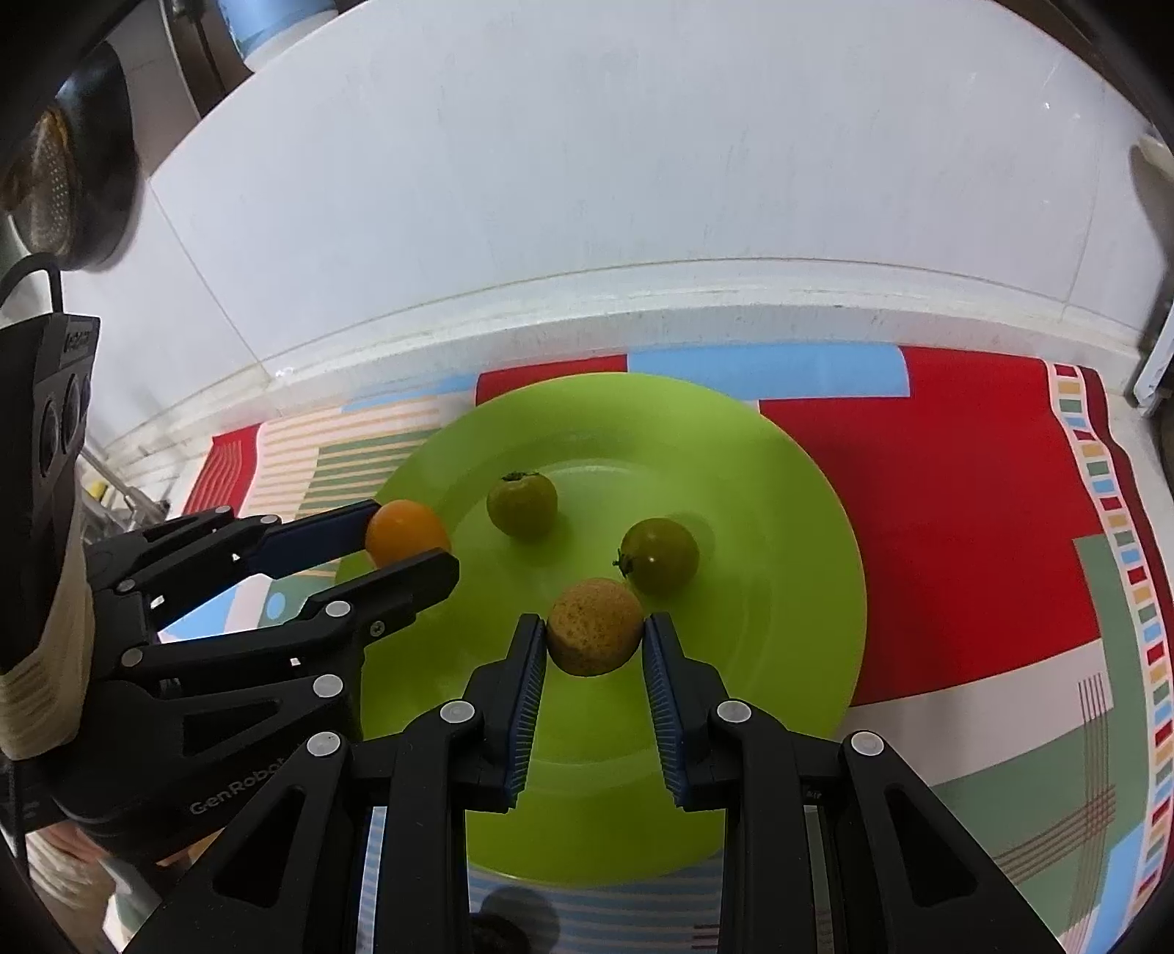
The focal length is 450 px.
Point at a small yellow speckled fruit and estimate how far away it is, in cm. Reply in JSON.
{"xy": [596, 617], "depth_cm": 10.7}
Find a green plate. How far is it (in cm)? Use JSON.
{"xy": [772, 607], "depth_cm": 14.7}
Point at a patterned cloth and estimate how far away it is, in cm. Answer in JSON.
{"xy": [960, 657], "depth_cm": 12.6}
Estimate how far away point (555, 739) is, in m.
0.142
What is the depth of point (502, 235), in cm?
19.4
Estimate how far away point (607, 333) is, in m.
0.224
